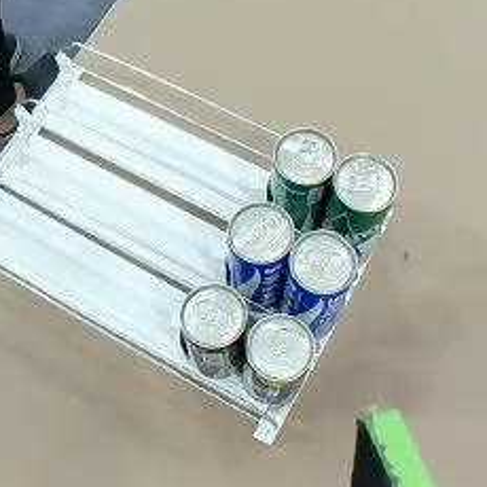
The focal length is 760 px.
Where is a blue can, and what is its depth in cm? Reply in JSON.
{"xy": [322, 274], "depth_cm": 55.8}
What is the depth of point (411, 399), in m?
0.647
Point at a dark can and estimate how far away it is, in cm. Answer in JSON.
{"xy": [214, 314], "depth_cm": 57.1}
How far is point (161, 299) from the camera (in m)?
0.701
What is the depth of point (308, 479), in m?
0.626
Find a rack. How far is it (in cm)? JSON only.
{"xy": [115, 189], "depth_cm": 75.4}
